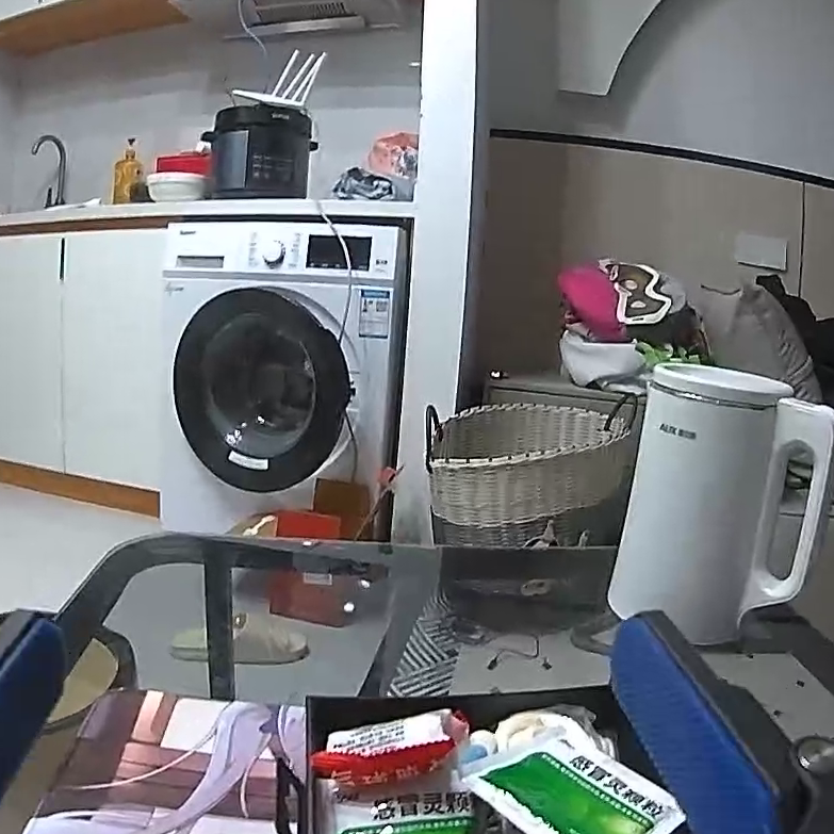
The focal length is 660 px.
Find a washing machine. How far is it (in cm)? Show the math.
Location: (280, 366)
Edges: (170, 374), (400, 378)
Apparent size = √((400 - 170)² + (378 - 374)²) = 230 px
Actual size ≈ 56.1 cm
Distance from the camera = focal length · actual size / apparent size = 660 · 56.1 / 230 = 161.0 cm
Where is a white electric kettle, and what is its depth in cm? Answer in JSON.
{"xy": [717, 505], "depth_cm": 45.3}
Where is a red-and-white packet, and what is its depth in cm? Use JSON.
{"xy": [387, 745], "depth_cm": 23.5}
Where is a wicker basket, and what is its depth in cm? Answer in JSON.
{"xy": [520, 468], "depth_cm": 118.1}
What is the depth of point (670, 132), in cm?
167.4
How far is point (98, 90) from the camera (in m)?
2.161
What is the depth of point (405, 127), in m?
1.909
